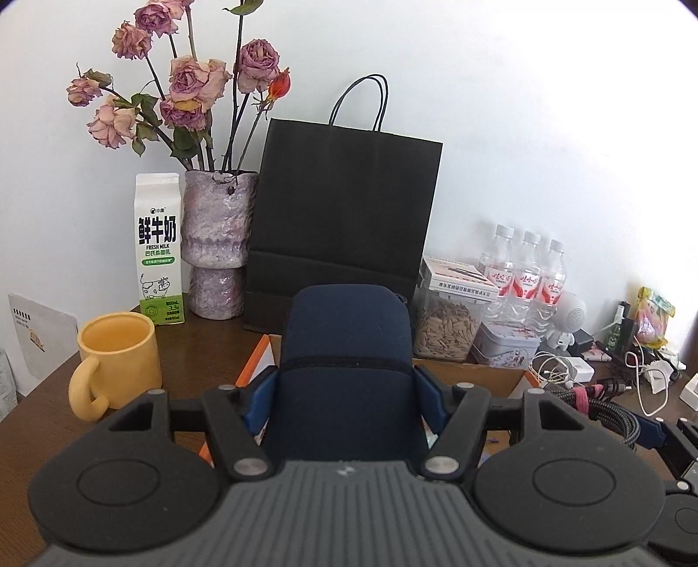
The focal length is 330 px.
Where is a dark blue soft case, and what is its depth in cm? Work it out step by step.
Location: (345, 371)
Opposite edges: (278, 374), (413, 372)
Span in pixels = √((413 − 278)² + (374 − 372)²) = 135 px
True span ≈ 5.7 cm
Depth = focal length × true span ÷ span in pixels = 330 × 5.7 ÷ 135 = 13.9 cm
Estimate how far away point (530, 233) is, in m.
0.528
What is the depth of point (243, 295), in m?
0.532
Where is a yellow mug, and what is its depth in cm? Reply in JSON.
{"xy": [116, 364], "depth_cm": 25.8}
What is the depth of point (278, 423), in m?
0.117
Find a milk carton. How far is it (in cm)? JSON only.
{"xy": [159, 249], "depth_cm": 42.0}
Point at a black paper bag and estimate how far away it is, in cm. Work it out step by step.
Location: (345, 210)
Opposite edges: (257, 192), (427, 221)
Span in pixels = √((427 − 257)² + (221 − 192)²) = 172 px
True span ≈ 24.7 cm
Depth = focal length × true span ÷ span in pixels = 330 × 24.7 ÷ 172 = 47.4 cm
